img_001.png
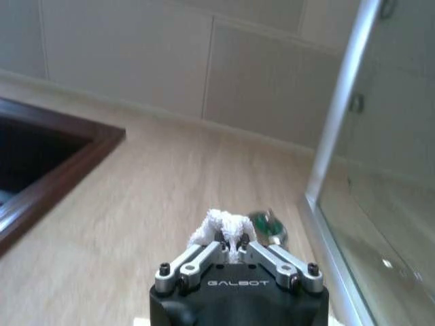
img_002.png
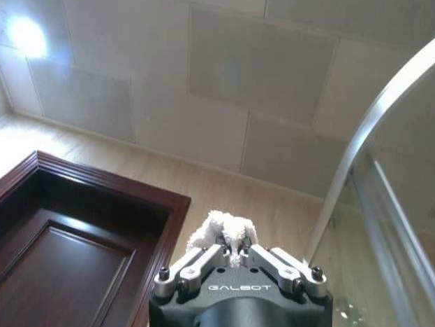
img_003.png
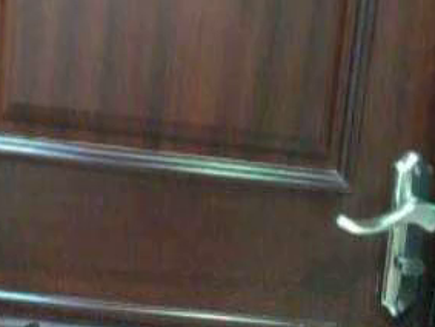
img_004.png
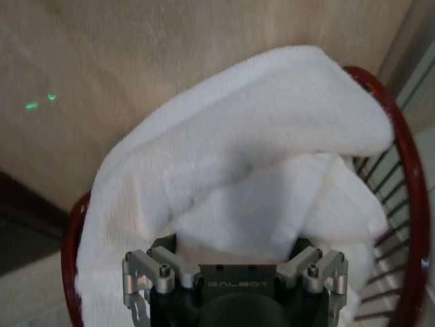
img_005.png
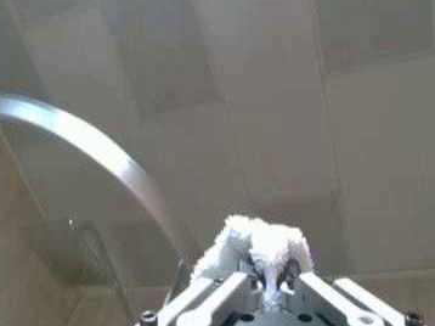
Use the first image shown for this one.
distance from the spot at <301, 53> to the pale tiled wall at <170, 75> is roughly 0.473 metres
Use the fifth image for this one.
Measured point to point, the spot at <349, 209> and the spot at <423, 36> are 0.467 metres apart.
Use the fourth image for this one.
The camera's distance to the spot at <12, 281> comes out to 0.603 metres.
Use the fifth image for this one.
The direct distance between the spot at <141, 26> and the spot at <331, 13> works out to 0.556 metres.
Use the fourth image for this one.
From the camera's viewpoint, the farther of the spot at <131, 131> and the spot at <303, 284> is the spot at <131, 131>.
